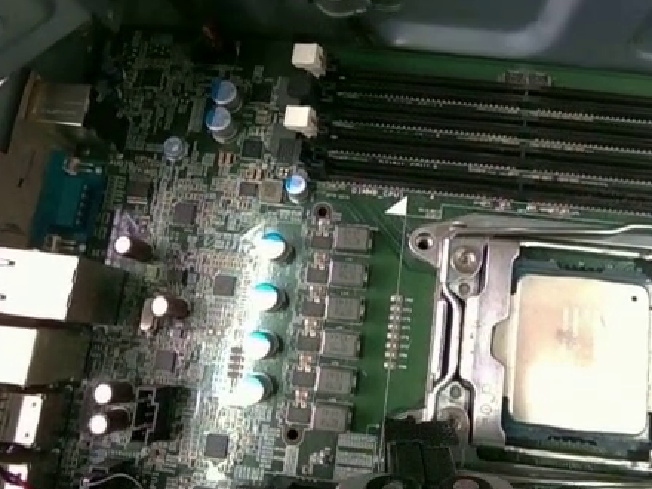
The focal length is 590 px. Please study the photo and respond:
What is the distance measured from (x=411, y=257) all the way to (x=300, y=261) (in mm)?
34

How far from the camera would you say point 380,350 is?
0.17 meters

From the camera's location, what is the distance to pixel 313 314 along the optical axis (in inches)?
6.96

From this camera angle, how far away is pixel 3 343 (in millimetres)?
158

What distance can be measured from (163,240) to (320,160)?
5.6 cm

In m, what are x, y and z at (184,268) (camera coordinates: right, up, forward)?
(-0.043, -0.007, 0.185)

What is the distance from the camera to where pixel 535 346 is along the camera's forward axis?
6.36 inches

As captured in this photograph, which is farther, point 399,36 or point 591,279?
point 399,36

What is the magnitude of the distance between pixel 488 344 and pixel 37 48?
0.14 meters

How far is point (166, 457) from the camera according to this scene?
0.579ft

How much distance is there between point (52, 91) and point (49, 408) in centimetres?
8.9

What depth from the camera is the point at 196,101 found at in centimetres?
19.4

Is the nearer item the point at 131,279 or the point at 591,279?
the point at 591,279

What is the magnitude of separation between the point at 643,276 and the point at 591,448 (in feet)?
0.17

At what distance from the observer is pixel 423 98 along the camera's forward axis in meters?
0.18

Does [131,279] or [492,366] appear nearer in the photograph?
[492,366]

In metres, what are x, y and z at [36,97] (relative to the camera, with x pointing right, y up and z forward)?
(-0.081, 0.042, 0.171)

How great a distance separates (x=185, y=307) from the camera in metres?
0.18

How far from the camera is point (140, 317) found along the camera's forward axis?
0.603 ft

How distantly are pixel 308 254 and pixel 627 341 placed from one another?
0.10 m

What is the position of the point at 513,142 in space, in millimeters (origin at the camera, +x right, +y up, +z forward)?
(59, 32, 178)
